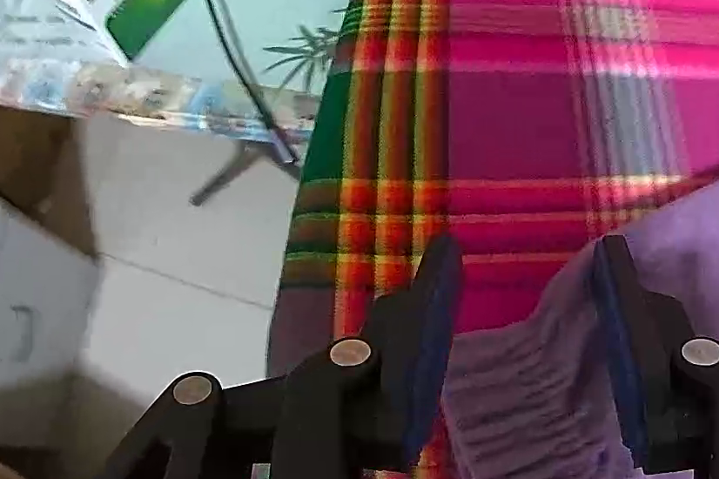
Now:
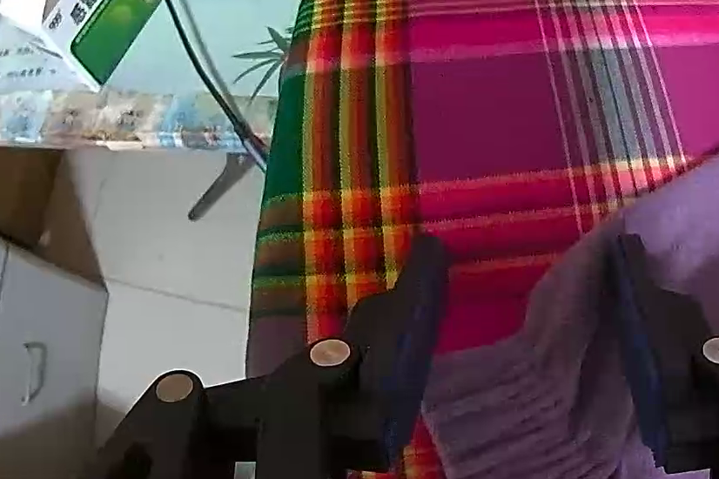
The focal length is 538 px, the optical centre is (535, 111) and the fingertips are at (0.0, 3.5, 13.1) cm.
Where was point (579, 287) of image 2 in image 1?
[581, 283]
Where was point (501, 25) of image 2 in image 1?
[532, 45]
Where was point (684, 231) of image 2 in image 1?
[683, 242]
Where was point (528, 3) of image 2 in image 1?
[558, 27]
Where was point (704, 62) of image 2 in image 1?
[714, 94]
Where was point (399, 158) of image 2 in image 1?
[432, 156]
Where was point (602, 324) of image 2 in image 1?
[600, 316]
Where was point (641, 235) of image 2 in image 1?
[630, 241]
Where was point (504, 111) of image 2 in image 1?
[530, 122]
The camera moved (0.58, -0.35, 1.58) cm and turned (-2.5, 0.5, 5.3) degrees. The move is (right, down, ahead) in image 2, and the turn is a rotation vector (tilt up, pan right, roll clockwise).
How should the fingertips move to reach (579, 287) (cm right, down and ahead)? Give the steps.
Same point in image 1: (581, 283)
Lens distortion: small
Corrected for the turn = (581, 283) rotated by (2.5, -0.5, -5.3) degrees = (590, 253)
Disparity in y = 253 − 287 = -34 px
Pixels from centre = 253 − 111 = 142 px
Depth = (focal length × move down − pixels from centre × move ahead) / disparity = (538 × (-0.35) − 142 × 1.58) / (-34) = (-188.3 − 224.36) / (-34) = -412.66 / (-34) = 12.1 cm
Right of the camera = (x − centre x) × depth / focal length = (579 − 535) × 12.1 / 538 = 1.0 cm
Down from the camera = (y − centre y) × depth / focal length = (287 − 111) × 12.1 / 538 = 4.0 cm
From the fingertips = (right, down, depth) − fingertips = (1.0, 4.0, 12.1) − (0.0, 3.5, 13.1) = (1.0, 0.5, -1.0) cm
Between the fingers? yes
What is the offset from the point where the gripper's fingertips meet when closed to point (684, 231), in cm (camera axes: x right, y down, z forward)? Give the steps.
Same point in image 1: (683, 242)
Lens distortion: small
Corrected for the turn = (683, 242) rotated by (2.5, -0.5, -5.3) degrees = (687, 203)
Disparity in y = 203 − 231 = -28 px
Pixels from centre = 203 − 111 = 92 px
Depth = (focal length × move down − pixels from centre × move ahead) / disparity = (538 × (-0.35) − 92 × 1.58) / (-28) = (-188.3 − 145.36) / (-28) = -333.66 / (-28) = 11.9 cm
Right of the camera ≈ 3.5 cm
Down from the camera ≈ 2.8 cm
From the fingertips = (right, down, depth) − fingertips = (3.5, 2.8, 11.9) − (0.0, 3.5, 13.1) = (3.5, -0.7, -1.2) cm
Between the fingers? maybe
